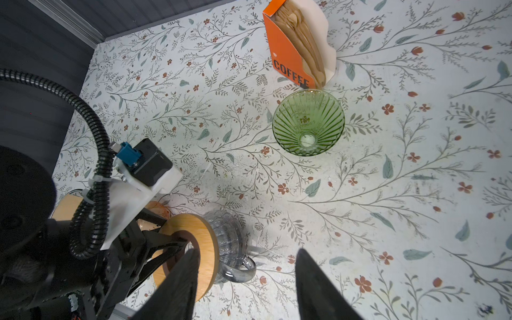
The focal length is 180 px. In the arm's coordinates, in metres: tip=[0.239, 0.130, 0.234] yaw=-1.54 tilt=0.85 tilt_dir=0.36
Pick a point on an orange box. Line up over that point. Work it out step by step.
Orange box: pixel (288, 62)
Spot straight below the gripper: (292, 231)
Gap right in the picture: about 0.022 m (measured in the arm's xy plane; from this camera angle, the point appears left of the landing spot)
Gap up in the picture: about 0.267 m
Picture right, in the arm's axes = (cos(yaw), sin(yaw)) = (cos(-1.54), sin(-1.54)) = (0.031, -1.000)
Picture up, in the arm's axes = (-sin(yaw), cos(yaw)) = (1.000, 0.031)
Move = gap right * picture right + gap up * picture up = 0.022 * (0.031, -1.000) + 0.267 * (1.000, 0.031) = (0.268, -0.014) m
New position = tip + move = (0.239, 0.130) + (0.268, -0.014) = (0.507, 0.116) m
Distance to move = sqrt(0.268^2 + (-0.014)^2) = 0.268 m
Lined up before the move (within 0.02 m)? 0.268 >= 0.02, so no
